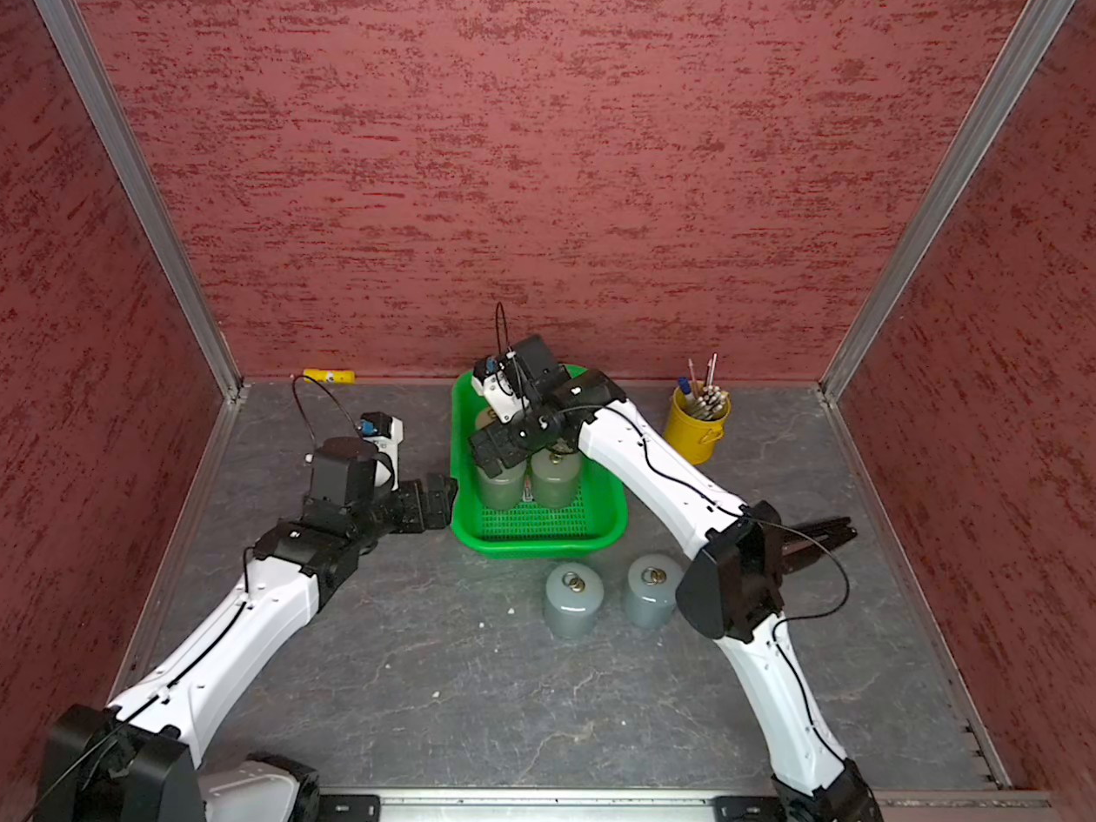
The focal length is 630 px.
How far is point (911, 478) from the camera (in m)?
1.04
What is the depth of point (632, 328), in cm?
116.7
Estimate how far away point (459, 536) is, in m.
0.91
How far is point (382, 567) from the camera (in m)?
0.98
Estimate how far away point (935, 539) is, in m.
0.98
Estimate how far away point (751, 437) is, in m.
1.16
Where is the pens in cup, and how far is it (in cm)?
(706, 401), 97.7 cm
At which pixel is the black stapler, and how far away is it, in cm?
(825, 534), 99.8 cm
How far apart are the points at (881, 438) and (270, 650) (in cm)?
107.0
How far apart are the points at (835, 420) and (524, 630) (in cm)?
77.5
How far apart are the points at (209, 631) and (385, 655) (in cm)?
43.3
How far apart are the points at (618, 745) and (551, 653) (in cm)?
14.5
